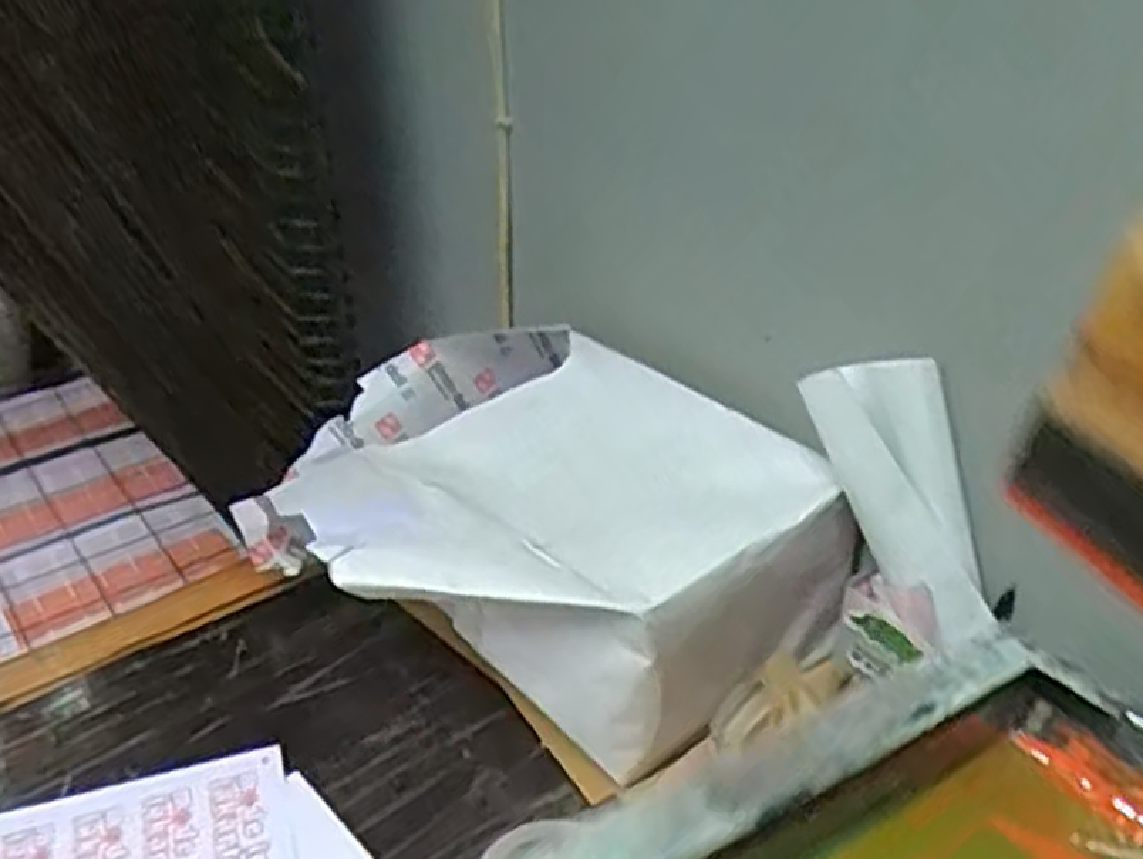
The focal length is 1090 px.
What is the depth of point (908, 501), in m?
0.727
